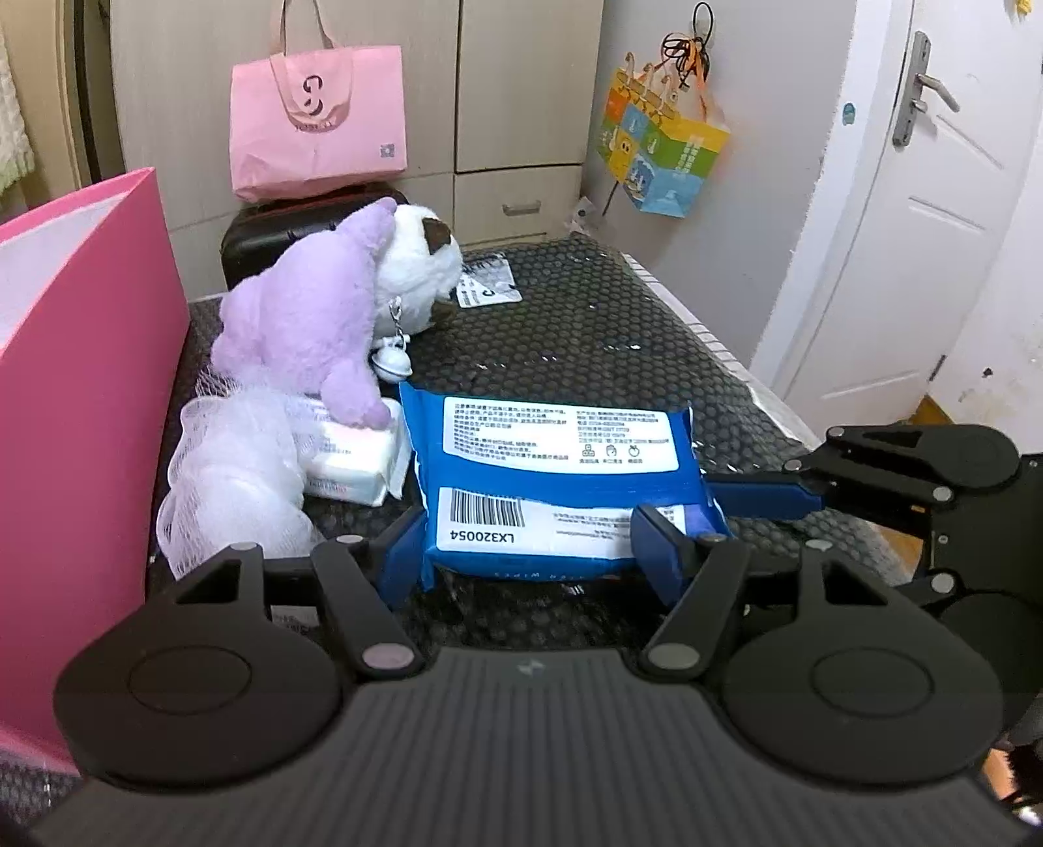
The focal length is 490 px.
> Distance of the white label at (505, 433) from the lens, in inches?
Approx. 7.1 in.
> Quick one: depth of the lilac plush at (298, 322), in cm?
Approx. 18.4 cm.
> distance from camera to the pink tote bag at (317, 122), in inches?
Approx. 26.5 in.
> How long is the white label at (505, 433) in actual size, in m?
Approx. 0.090 m.
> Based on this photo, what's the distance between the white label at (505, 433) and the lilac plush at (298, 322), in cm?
Approx. 9.7 cm.
